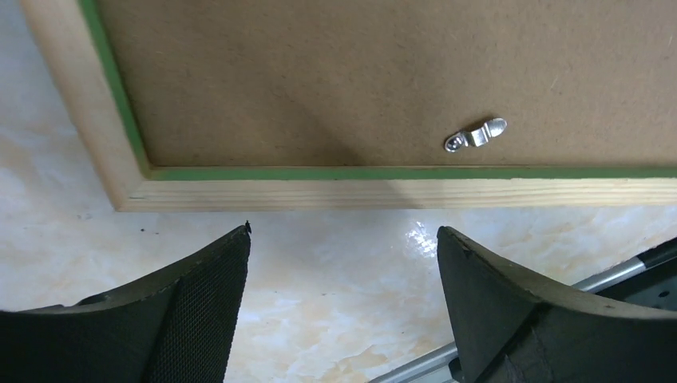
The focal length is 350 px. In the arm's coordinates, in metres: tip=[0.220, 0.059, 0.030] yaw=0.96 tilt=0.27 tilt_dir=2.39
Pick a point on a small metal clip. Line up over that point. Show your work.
Small metal clip: at (476, 137)
Going straight down, the gripper lands at: (342, 208)
Gap right in the image ≈ 0.057 m
Gap up in the image ≈ 0.037 m
Image right, in the arm's axes = (cos(yaw), sin(yaw)) = (cos(0.96), sin(0.96)) = (0.574, 0.819)
Image up, in the arm's axes = (-sin(yaw), cos(yaw)) = (-0.819, 0.574)
Move = gap right · image right + gap up · image up = 0.057 · (0.574, 0.819) + 0.037 · (-0.819, 0.574) = (0.002, 0.068) m
Target = tip + move = (0.220, 0.059) + (0.002, 0.068) = (0.222, 0.127) m
Length of the move = √(0.002² + 0.068²) = 0.068 m
Lined up before the move (within 0.02 m)? 0.068 ≥ 0.02, so no
